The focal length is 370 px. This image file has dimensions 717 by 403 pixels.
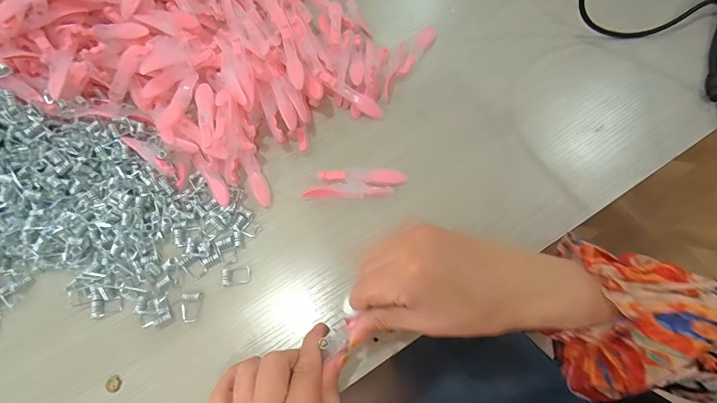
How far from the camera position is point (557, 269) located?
24.2 centimetres

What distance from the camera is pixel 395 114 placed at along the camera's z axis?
1.195 ft

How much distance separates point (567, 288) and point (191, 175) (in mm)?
316

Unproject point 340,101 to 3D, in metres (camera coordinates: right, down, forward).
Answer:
(-0.018, -0.099, 0.369)

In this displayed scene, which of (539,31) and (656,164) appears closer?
(656,164)

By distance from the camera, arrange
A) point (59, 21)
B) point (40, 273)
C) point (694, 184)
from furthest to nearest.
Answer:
1. point (694, 184)
2. point (59, 21)
3. point (40, 273)

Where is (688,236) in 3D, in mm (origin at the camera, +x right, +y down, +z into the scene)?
(910, 96, 1022)

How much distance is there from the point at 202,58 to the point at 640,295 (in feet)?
1.332

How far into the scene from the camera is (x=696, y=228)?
102.7 centimetres

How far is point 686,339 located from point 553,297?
79mm

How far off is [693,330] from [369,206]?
226mm

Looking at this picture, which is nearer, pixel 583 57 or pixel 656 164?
pixel 656 164

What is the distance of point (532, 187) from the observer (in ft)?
1.070

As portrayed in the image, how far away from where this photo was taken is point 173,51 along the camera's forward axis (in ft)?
1.182

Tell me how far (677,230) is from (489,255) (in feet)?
3.709

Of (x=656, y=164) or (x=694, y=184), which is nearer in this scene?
(x=656, y=164)

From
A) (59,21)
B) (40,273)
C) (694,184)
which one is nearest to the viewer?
(40,273)

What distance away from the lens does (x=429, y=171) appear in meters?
0.345

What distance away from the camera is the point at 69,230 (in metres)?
0.318

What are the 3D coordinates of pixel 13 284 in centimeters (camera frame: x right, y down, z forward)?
(-29.0, 6.9, 31.1)

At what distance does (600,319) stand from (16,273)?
0.448 metres

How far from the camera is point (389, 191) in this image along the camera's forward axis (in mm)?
323

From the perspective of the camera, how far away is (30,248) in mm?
316
